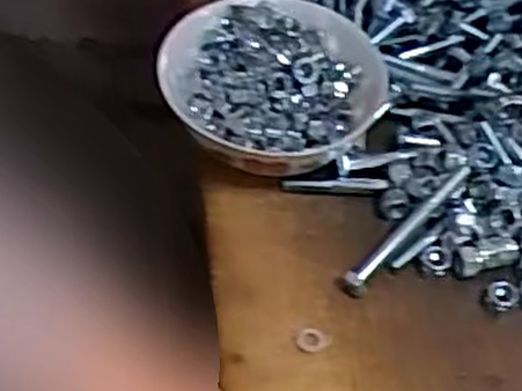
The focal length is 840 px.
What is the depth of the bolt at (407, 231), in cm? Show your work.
Endpoints: (469, 167), (345, 292)
Real size: about 10.5 cm
Size in the image = sqrt((469 - 345)^2 + (292 - 167)^2) = 176 px
Distance = focal length * real size / size in the image = 840 * 10.5 / 176 = 50.1 cm
